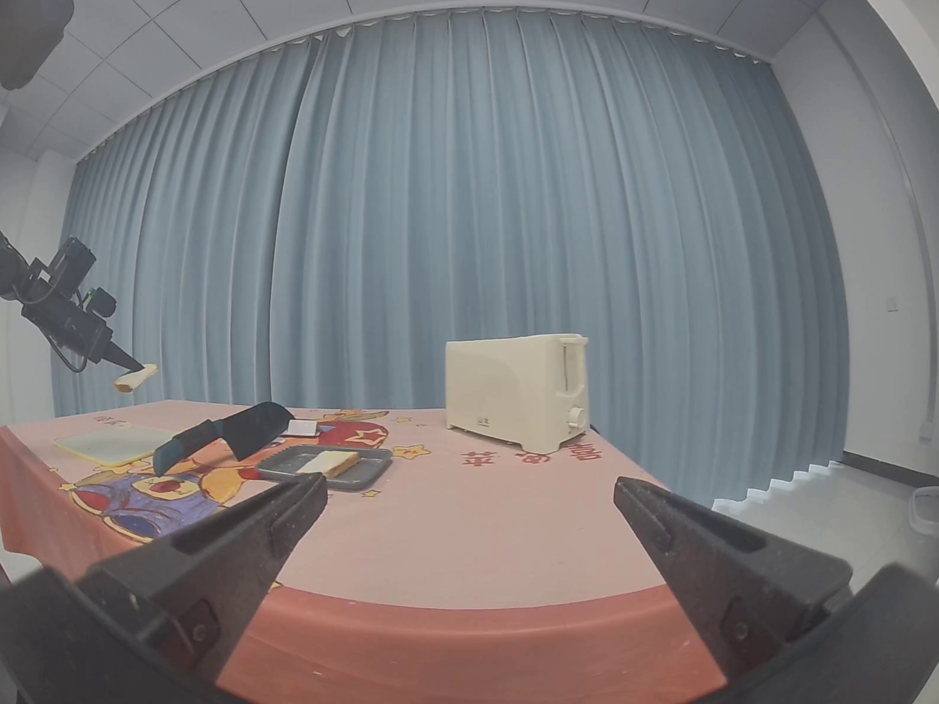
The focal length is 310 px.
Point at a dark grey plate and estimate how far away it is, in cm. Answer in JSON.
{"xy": [281, 466], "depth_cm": 33.3}
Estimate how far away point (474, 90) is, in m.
1.282
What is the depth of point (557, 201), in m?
1.243
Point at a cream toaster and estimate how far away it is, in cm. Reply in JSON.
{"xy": [518, 391], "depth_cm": 41.7}
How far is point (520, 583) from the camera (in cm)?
16.1
